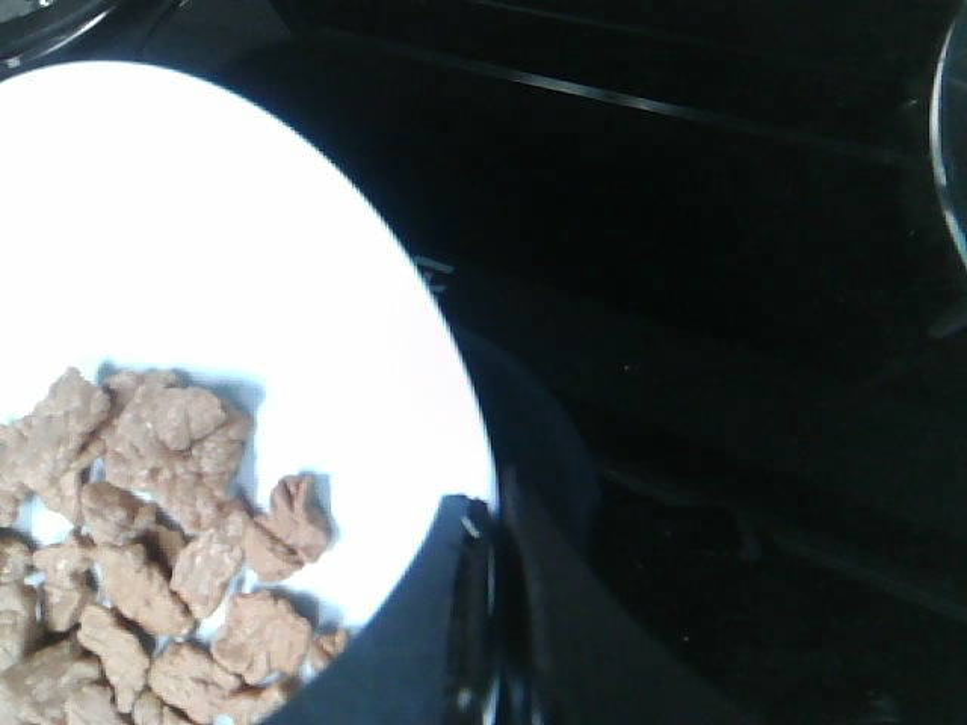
The physical width of the meat at (263,638) comes out to 18 millimeters.
